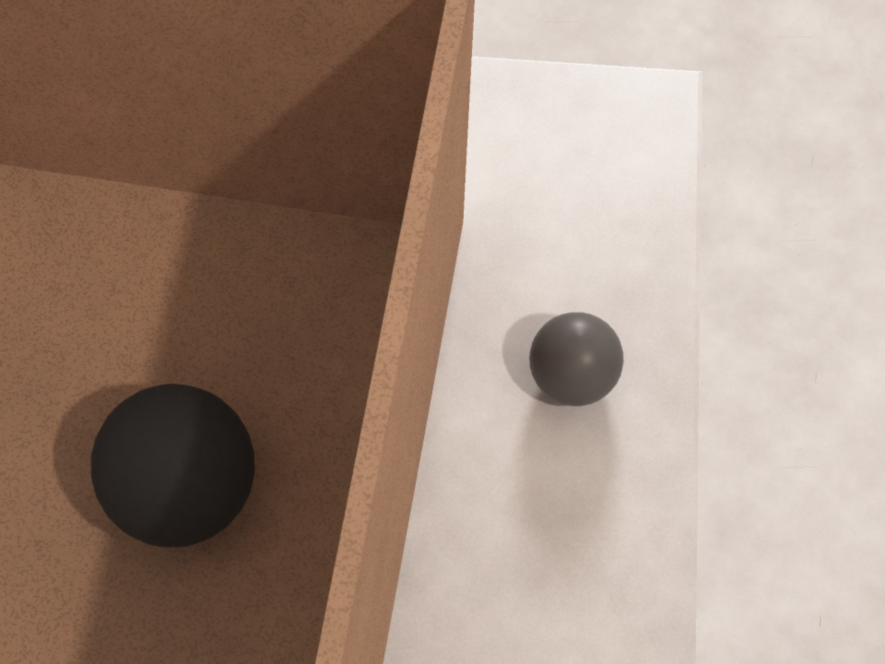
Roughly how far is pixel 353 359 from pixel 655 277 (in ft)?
0.397

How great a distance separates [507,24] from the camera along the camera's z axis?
165.8cm

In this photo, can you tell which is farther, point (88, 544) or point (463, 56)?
point (88, 544)

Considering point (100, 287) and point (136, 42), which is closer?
point (136, 42)

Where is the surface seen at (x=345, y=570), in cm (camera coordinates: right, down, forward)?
(-2.6, 6.4, 54.6)

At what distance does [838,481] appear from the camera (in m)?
1.480

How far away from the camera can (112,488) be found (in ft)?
2.257

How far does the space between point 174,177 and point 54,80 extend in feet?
0.224

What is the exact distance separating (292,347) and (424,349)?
99mm

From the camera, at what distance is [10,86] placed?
743mm

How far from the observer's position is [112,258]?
0.778m

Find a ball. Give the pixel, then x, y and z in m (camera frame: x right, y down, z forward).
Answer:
(172, 465), at (-0.090, 0.045, 0.681)

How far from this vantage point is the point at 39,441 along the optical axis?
2.438 feet

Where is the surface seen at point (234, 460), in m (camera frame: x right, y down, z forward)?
(-0.071, 0.044, 0.693)

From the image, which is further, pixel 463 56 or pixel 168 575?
pixel 168 575

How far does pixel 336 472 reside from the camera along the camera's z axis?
2.426 ft

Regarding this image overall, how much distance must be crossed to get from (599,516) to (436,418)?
2.78 inches

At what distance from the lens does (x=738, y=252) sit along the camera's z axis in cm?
156.5
